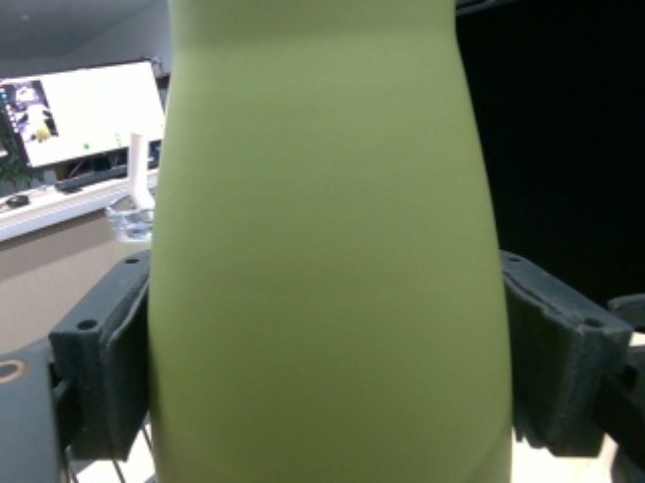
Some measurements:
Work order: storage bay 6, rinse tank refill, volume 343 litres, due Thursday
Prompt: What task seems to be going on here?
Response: A gripper seems to be grasping a smooth green object between its two jaws.

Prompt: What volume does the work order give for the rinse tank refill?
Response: The work order gives a volume of 343 litres.

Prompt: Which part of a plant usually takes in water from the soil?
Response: The roots

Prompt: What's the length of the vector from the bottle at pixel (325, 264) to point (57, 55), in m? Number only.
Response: 5.653

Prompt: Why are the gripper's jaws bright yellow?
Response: They aren't yellow; the jaws are dark, close to black.

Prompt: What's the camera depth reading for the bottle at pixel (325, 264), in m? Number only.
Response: 0.059

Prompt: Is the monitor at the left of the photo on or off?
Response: Switched on

